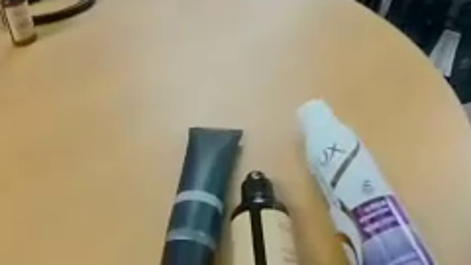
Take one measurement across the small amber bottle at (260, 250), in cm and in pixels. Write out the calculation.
Real span ≈ 2.7 cm
Edge pixels: (234, 255), (292, 245)
Span in the image = √((292 − 234)² + (255 − 245)²) = 59 px
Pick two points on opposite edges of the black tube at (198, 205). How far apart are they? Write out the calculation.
Real span ≈ 2.8 cm
Edge pixels: (173, 200), (225, 211)
Span in the image = √((225 − 173)² + (211 − 200)²) = 53 px
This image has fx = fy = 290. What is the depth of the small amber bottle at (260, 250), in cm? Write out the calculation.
Depth = focal length × real span ÷ span in the image = 290 × 2.7 ÷ 59 = 13.3 cm
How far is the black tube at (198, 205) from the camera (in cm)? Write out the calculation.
Depth = focal length × real span ÷ span in the image = 290 × 2.8 ÷ 53 = 15.3 cm
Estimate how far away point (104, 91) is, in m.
0.239
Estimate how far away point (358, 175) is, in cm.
15.8
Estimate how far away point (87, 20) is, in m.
0.343
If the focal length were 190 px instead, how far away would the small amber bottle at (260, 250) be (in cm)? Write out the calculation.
Depth = focal length × real span ÷ span in the image = 190 × 2.7 ÷ 59 = 8.7 cm
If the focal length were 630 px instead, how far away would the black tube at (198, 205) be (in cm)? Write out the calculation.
Depth = focal length × real span ÷ span in the image = 630 × 2.8 ÷ 53 = 33.3 cm
